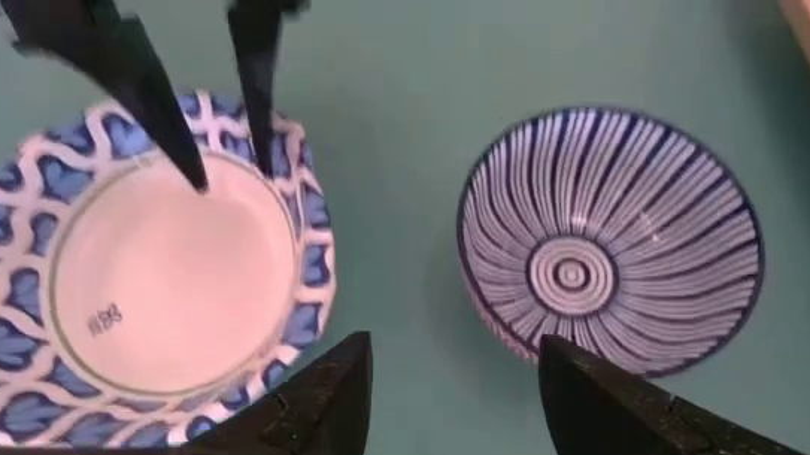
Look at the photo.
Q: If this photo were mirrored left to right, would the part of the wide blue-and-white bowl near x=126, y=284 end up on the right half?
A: Yes.
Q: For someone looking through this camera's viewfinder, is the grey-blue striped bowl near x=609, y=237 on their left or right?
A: Right.
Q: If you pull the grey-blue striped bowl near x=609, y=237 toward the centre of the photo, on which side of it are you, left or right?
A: Left.
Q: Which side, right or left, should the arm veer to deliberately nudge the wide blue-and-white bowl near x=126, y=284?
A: Left.
